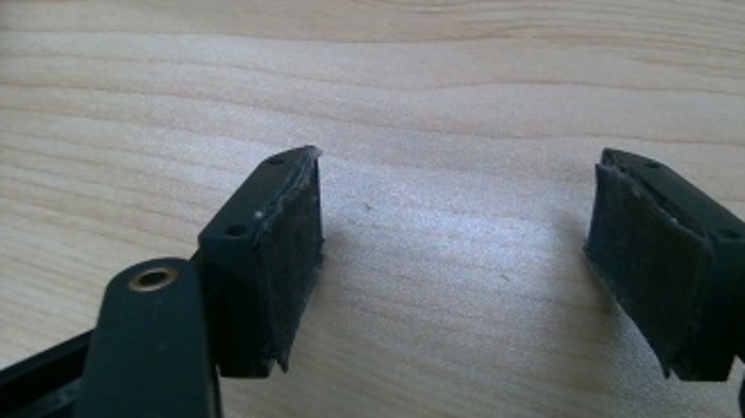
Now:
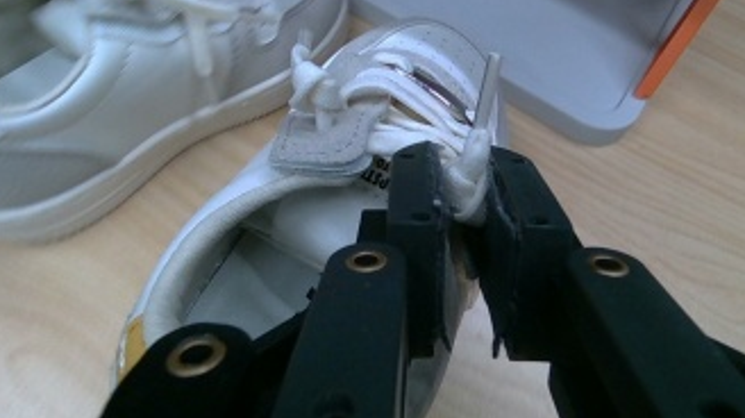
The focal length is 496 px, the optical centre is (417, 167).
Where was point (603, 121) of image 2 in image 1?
out of view
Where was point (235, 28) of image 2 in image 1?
out of view
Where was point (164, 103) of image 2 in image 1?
out of view
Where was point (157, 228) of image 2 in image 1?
out of view
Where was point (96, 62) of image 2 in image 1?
out of view
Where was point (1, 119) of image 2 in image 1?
out of view
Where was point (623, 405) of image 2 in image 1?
on the gripper
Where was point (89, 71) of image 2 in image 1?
out of view
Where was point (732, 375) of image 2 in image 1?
on the gripper
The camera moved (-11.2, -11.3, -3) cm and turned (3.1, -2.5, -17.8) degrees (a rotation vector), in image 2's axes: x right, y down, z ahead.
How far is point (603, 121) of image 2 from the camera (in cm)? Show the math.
Match in image 1: out of view, so can't triangulate
Depth: about 21.0 cm
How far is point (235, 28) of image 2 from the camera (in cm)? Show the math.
Match in image 1: out of view, so can't triangulate
Depth: about 16.5 cm
